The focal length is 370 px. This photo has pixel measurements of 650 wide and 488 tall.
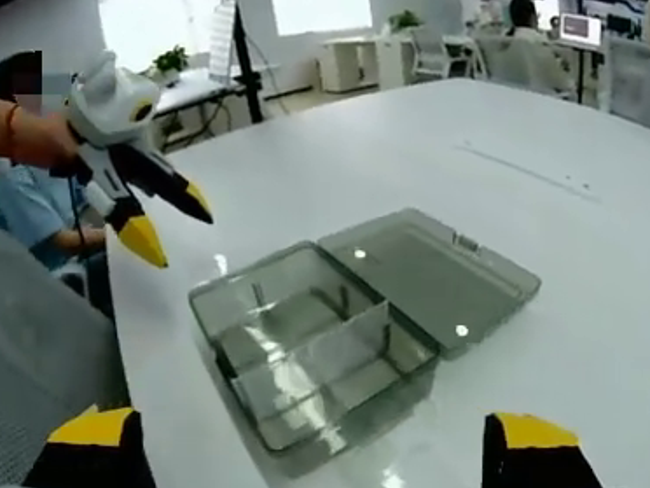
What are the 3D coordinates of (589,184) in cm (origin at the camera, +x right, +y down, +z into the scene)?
(39.5, -9.1, 44.4)

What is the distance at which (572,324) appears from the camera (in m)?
0.253

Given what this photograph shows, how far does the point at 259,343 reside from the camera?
0.942ft

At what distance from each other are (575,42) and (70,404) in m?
3.058

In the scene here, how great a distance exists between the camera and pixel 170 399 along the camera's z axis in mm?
247

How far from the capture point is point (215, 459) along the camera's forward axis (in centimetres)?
20.4

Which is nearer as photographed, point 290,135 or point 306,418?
point 306,418

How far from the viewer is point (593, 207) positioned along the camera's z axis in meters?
0.392

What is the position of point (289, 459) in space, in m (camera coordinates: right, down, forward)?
(-0.022, 0.134, 0.202)

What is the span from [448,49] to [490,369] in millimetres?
3696

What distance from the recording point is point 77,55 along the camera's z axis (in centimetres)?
351.9

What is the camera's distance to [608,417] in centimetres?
17.7

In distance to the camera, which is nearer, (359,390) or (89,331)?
(359,390)

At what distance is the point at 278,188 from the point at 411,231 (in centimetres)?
25.1

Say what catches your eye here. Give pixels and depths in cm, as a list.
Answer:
- box [315,341]: 21.8 cm

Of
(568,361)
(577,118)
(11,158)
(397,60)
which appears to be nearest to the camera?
(568,361)

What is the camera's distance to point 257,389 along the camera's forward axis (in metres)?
0.210

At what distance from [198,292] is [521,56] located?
2163 millimetres
